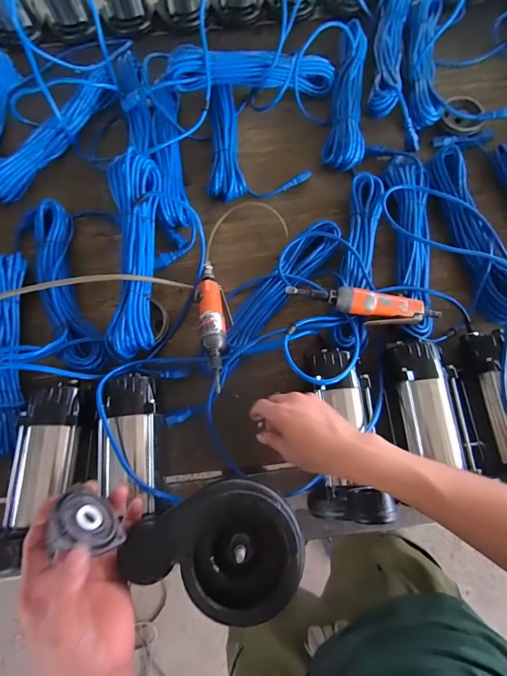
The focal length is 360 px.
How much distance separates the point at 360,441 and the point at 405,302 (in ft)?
0.934

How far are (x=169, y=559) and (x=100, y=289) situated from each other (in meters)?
0.504

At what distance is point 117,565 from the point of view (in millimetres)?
335

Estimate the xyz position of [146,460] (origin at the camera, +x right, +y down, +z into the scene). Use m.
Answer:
(-0.156, 0.177, 0.522)

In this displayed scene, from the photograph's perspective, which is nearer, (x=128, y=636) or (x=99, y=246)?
(x=128, y=636)

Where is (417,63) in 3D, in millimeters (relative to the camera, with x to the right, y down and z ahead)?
(342, -573, 751)

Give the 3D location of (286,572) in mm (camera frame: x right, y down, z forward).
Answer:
(31, 216, 331)

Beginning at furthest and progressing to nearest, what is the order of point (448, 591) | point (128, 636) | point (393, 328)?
point (393, 328), point (448, 591), point (128, 636)

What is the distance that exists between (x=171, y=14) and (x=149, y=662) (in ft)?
6.066

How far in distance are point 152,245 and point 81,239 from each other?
170mm

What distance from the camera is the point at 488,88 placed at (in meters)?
0.856

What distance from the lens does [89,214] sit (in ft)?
2.397

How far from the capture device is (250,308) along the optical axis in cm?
61.4

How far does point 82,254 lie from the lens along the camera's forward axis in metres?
0.698

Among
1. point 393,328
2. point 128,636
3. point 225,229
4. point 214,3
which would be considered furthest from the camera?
point 214,3

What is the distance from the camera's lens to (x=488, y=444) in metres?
0.556

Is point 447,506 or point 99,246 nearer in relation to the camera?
point 447,506

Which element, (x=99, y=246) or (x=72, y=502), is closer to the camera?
(x=72, y=502)

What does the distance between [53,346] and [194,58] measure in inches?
24.63

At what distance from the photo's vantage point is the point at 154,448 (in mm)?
530

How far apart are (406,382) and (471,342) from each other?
0.145 meters

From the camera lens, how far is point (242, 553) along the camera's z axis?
332mm

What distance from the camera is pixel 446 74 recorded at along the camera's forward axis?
93.0 centimetres
